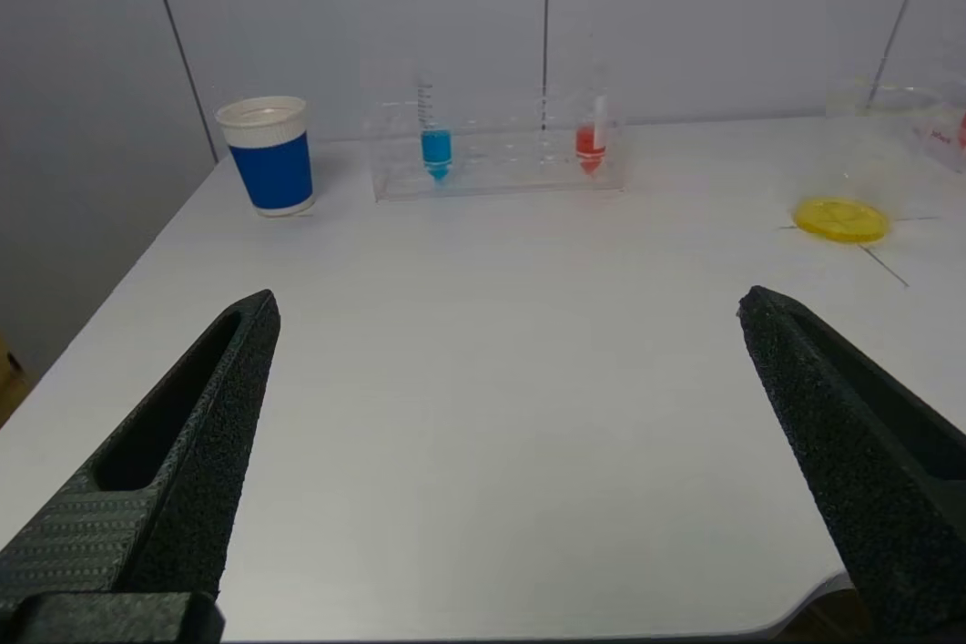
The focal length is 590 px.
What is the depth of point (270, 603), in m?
0.257
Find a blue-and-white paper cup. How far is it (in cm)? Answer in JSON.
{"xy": [263, 121], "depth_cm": 49.4}
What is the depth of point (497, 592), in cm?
25.5
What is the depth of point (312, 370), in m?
0.376
